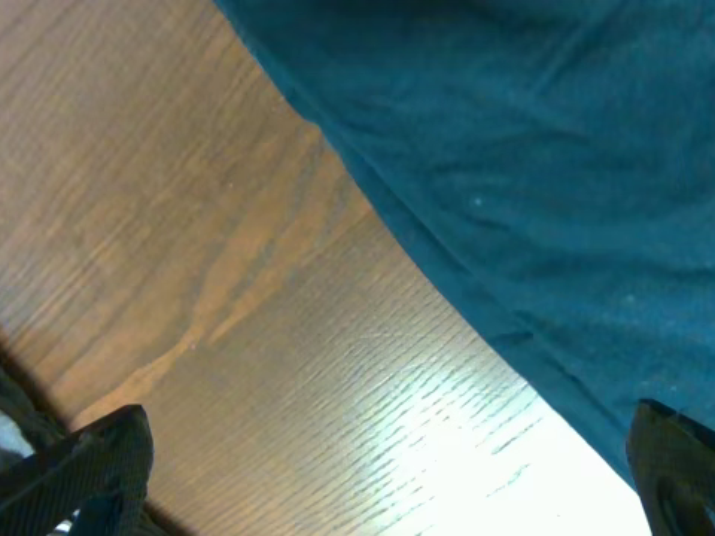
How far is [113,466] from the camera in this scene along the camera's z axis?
8.7cm

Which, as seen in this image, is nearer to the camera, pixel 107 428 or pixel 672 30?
pixel 107 428

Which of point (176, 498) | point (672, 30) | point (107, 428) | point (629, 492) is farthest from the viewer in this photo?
point (176, 498)

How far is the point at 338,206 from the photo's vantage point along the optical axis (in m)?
0.26

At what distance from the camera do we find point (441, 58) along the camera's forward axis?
0.23 m

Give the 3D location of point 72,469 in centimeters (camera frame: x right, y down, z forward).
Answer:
(-4.4, 3.1, 7.7)

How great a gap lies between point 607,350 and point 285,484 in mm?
201

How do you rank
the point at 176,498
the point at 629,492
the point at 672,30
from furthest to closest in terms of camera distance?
the point at 176,498 → the point at 629,492 → the point at 672,30

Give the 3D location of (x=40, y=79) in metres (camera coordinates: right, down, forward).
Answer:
(-0.182, -0.109, 0.288)

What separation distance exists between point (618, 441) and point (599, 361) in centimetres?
4.4

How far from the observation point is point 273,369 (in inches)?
11.21

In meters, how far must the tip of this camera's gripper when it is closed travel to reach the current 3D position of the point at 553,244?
0.17

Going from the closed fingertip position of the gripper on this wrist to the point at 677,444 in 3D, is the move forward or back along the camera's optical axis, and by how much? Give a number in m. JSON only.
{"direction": "back", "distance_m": 0.019}

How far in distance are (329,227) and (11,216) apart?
207 mm

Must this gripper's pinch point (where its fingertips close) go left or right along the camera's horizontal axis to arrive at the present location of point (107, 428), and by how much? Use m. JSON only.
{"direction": "left", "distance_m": 0.049}

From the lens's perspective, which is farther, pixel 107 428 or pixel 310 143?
pixel 310 143

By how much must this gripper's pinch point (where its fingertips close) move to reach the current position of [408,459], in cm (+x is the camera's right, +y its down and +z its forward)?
(2.4, 7.4, 17.9)

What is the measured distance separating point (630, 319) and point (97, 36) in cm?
31.9

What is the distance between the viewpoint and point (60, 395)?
0.33 meters

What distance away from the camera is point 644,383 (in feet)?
0.75

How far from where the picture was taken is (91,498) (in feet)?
0.27

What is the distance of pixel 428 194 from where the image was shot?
239 mm

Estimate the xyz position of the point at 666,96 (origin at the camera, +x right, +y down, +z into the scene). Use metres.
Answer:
(0.138, -0.077, 0.207)

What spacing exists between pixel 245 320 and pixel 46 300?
0.14m

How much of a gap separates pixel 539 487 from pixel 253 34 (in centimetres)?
28.3

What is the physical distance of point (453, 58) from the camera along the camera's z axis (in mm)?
226

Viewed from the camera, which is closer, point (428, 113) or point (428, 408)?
point (428, 113)
